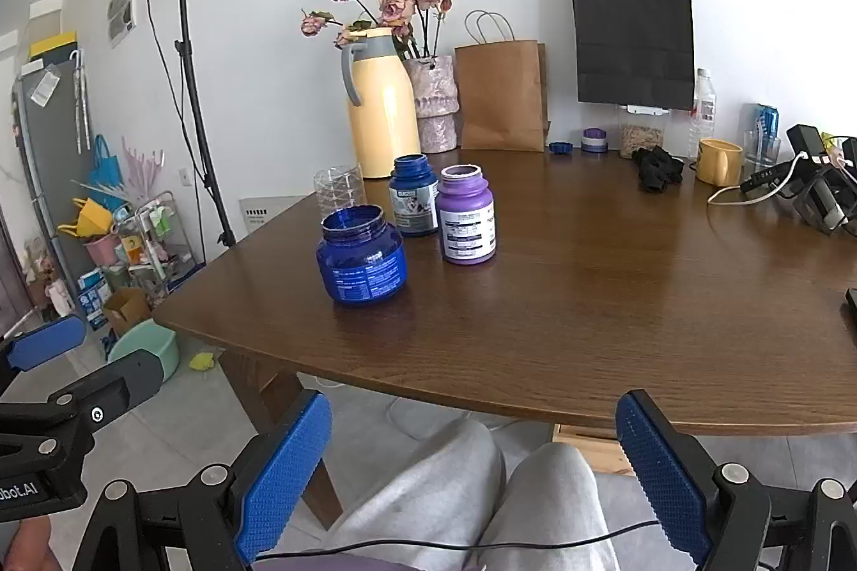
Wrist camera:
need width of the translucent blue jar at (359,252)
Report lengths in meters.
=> 0.083
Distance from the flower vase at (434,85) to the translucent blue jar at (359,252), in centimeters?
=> 63.2
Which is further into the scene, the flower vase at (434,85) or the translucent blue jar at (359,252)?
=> flower vase
